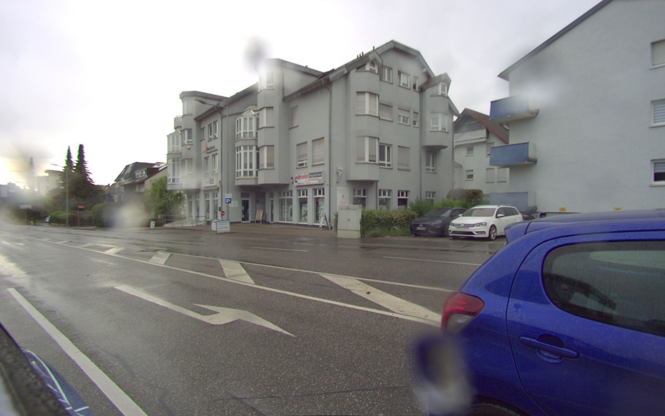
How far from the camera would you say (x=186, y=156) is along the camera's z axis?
3275 cm

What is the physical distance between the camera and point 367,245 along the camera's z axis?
45.6 ft

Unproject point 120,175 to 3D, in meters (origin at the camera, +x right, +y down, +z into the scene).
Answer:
(-46.09, -6.68, 76.95)

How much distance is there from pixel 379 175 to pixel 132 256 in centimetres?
1529

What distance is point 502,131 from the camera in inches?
1542

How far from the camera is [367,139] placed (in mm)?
22271

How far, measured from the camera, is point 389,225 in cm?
1808

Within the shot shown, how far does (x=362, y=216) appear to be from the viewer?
54.1ft

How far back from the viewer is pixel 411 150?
26644 millimetres

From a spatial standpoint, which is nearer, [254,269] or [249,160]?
[249,160]

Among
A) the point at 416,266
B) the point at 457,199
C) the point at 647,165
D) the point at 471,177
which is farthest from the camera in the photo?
the point at 471,177

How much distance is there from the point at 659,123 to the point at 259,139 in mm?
22826

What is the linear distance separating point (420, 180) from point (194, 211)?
22.1 metres

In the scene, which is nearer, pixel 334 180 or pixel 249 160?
pixel 334 180

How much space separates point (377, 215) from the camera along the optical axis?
56.6 ft

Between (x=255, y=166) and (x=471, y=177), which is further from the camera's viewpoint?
(x=471, y=177)

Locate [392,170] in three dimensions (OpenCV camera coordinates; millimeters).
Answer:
(4828, -2591, 25416)

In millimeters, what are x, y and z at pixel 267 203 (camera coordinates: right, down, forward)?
(-5058, -296, 29063)

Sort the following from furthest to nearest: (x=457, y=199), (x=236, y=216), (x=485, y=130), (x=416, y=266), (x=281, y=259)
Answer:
(x=485, y=130) > (x=236, y=216) > (x=457, y=199) > (x=281, y=259) > (x=416, y=266)

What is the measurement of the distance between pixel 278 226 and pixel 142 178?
46226mm

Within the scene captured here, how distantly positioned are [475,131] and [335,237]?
27.9 metres

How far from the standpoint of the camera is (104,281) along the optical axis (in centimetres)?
759

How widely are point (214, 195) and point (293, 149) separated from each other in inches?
374
